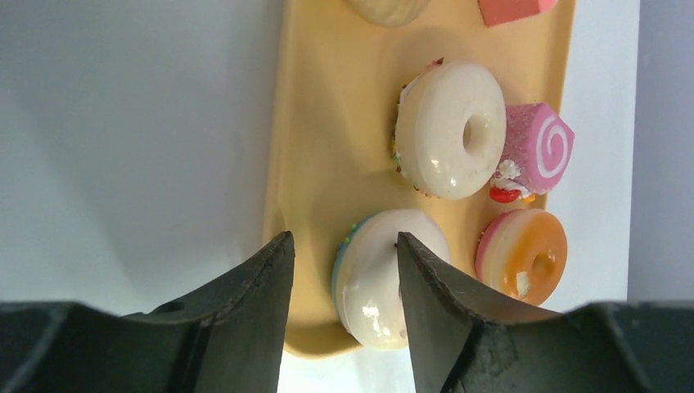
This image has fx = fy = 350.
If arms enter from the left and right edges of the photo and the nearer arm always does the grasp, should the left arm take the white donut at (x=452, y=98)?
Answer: no
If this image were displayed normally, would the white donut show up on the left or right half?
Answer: right
